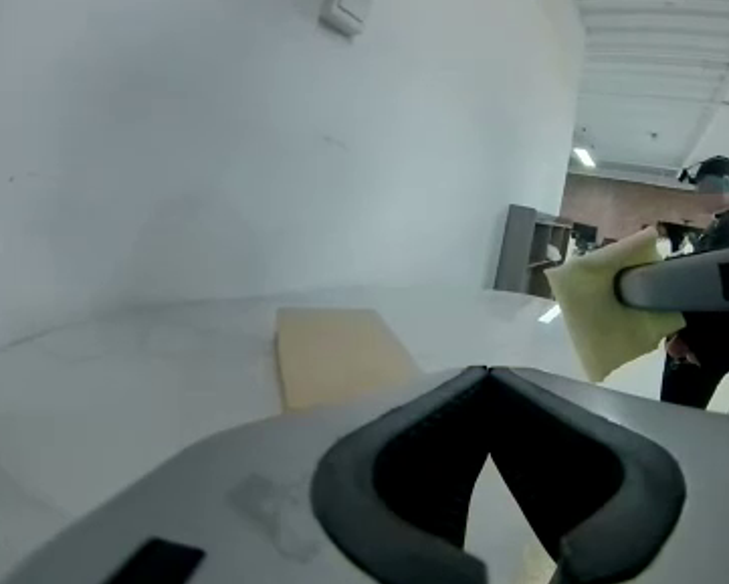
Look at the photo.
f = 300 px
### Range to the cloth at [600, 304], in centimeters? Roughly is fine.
~14 cm.

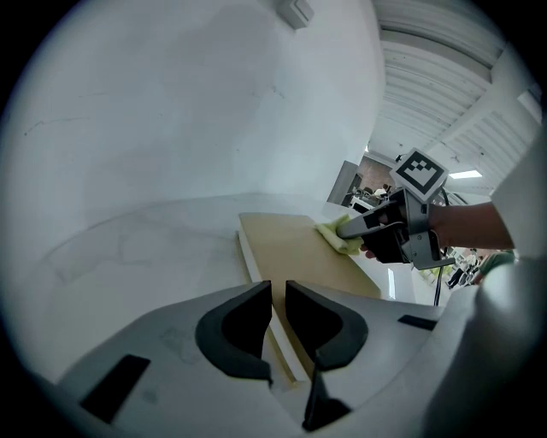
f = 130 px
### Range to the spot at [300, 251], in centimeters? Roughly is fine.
~16 cm.

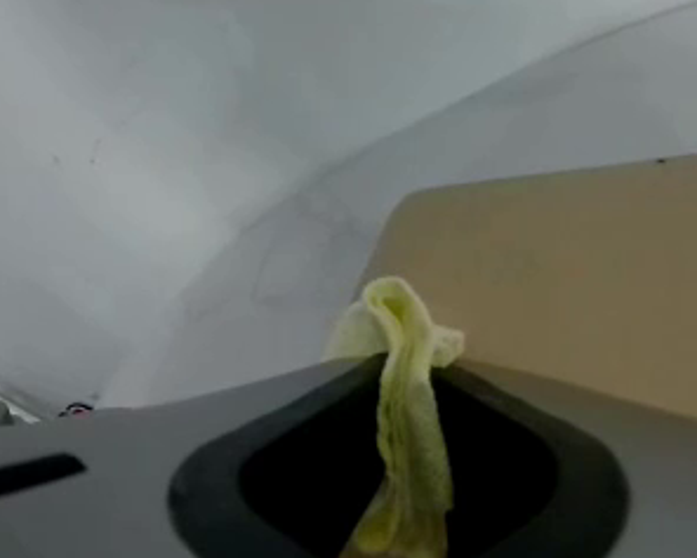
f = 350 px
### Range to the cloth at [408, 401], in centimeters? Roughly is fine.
~10 cm.

